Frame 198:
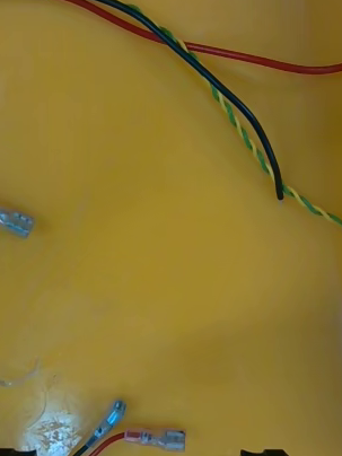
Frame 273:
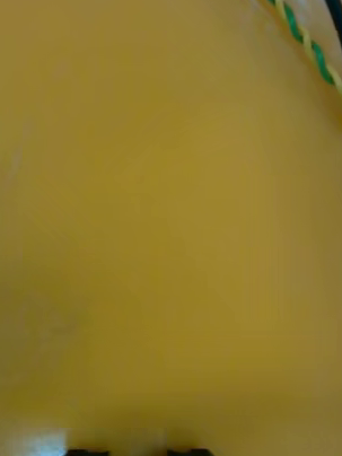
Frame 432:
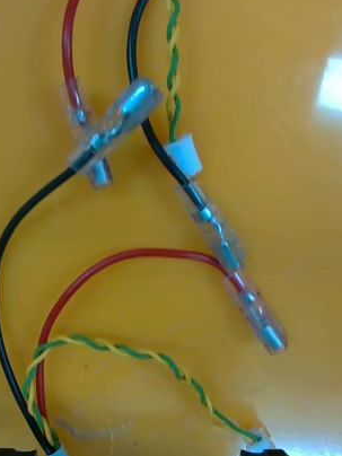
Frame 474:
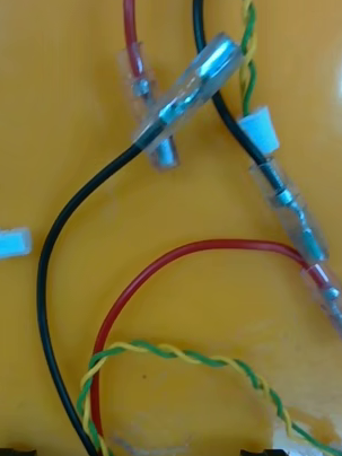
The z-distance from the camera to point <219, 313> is 4 inches.
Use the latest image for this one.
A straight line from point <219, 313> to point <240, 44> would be 2 inches long.
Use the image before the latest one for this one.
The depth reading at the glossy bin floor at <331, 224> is 4 inches.
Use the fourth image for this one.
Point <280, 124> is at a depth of 3 inches.
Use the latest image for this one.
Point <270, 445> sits 4 inches from the camera.
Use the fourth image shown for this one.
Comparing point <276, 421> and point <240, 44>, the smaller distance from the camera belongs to point <240, 44>.
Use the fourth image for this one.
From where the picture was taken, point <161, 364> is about 4 inches away.
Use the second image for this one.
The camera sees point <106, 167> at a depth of 3 inches.
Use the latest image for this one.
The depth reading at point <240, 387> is 4 inches.
